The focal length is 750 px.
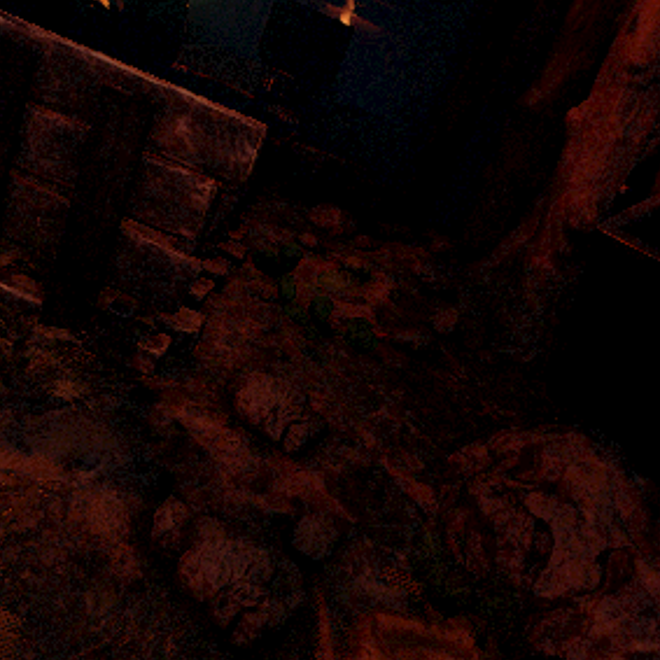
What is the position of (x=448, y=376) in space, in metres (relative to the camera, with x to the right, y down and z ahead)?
(0.55, 0.24, 3.63)

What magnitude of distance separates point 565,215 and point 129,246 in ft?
8.49

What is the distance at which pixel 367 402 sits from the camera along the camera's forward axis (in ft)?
10.1

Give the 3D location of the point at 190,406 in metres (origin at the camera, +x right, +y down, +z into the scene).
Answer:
(-0.50, 0.28, 2.60)

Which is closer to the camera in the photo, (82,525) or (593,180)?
(82,525)

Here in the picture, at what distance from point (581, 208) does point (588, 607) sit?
7.95 feet

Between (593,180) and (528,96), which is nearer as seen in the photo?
(593,180)

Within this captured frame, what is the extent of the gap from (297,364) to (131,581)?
142 centimetres

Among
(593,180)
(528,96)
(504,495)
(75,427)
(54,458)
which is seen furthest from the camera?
(528,96)

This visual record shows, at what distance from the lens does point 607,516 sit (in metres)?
2.40

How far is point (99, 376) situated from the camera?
8.01 feet

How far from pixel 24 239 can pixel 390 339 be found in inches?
72.0

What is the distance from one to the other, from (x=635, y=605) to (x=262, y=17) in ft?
68.3

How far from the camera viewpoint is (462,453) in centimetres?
285

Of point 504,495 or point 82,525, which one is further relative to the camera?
point 504,495

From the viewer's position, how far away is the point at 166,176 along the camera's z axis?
7.40ft

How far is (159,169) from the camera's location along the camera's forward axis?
225 centimetres

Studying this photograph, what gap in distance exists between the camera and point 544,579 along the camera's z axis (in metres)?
2.28

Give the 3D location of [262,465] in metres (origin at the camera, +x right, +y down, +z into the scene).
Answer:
(-0.24, 0.46, 2.47)

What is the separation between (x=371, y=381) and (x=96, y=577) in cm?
166

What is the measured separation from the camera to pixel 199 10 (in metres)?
14.3

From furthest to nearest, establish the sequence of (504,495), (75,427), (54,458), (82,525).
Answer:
(504,495) → (75,427) → (54,458) → (82,525)

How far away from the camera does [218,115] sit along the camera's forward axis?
2199mm
